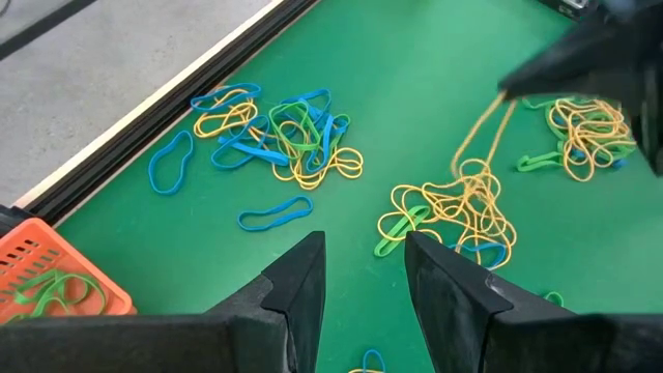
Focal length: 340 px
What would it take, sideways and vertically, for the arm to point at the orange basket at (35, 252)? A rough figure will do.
26 cm left; 9 cm down
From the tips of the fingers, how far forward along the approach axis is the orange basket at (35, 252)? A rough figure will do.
14 cm
